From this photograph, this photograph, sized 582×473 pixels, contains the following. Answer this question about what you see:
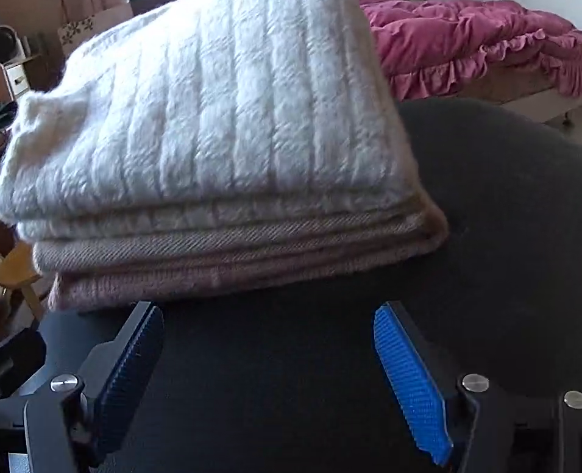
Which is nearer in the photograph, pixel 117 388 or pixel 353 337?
pixel 117 388

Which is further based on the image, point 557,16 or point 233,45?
point 557,16

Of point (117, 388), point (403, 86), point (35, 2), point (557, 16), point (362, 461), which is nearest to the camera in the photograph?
point (117, 388)

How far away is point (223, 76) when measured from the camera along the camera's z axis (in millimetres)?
187

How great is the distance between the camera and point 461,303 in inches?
6.82

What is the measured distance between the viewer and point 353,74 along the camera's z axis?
17.9 cm

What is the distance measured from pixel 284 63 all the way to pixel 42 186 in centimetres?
14.5

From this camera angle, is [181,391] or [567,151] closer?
[181,391]

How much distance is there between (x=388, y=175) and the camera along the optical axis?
0.545ft

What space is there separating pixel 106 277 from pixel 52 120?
3.96 inches

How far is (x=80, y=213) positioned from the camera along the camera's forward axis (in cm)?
17.3

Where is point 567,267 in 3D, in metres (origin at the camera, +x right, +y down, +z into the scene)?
(0.159, 0.021, 0.173)

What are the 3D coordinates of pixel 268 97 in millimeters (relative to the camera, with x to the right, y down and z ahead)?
(-11, -69, 178)

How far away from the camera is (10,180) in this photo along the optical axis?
165mm

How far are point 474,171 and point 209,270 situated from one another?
0.689 feet

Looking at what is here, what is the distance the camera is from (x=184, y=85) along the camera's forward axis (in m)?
0.188

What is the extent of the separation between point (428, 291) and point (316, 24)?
0.513 feet

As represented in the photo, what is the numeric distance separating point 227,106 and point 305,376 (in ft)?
0.440

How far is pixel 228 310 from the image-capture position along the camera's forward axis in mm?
196

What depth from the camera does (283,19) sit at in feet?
0.626

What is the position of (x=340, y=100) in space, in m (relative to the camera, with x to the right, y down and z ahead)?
(0.025, -0.066, 0.174)

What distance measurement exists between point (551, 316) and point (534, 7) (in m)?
2.515

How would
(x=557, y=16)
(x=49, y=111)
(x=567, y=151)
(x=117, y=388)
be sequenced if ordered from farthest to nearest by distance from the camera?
(x=557, y=16), (x=567, y=151), (x=49, y=111), (x=117, y=388)
